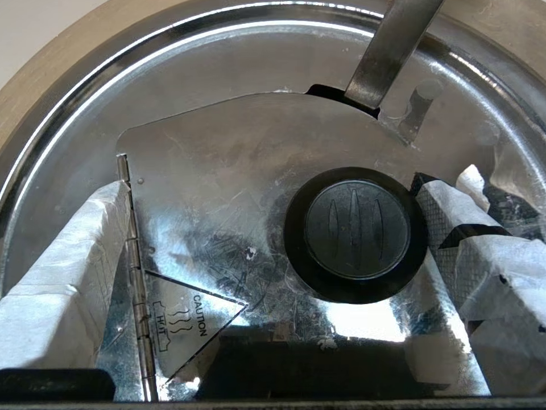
closest to lens, the surface at (38, 224) or the black knob @ (355, 234) ... The black knob @ (355, 234)
the surface at (4, 76) depth ... 17.3 cm
estimated depth of the lid @ (228, 188) ... 13.6 cm
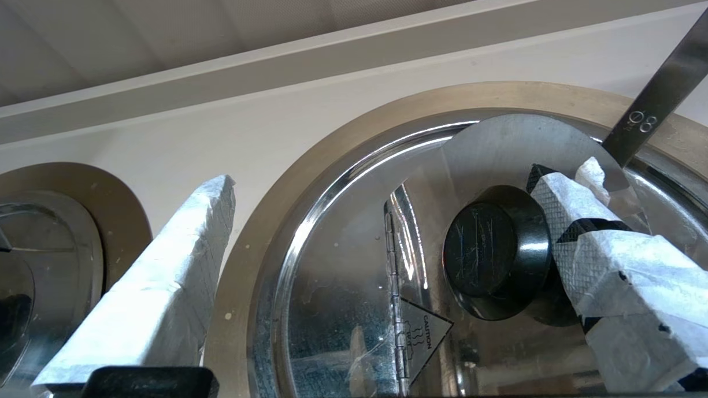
closest to lens, the lid @ (337, 241) or the slanted steel utensil handle @ (660, 102) ... The slanted steel utensil handle
the surface at (15, 237) depth ... 27.5 cm
estimated depth of the surface at (304, 159) ... 24.9 cm
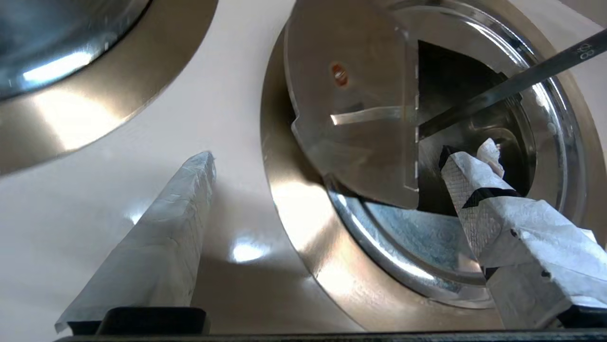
the bronze-grey ringed countertop well @ (293, 199) depth ... 17.1 cm
estimated depth of the surface at (252, 279) ... 15.7 cm
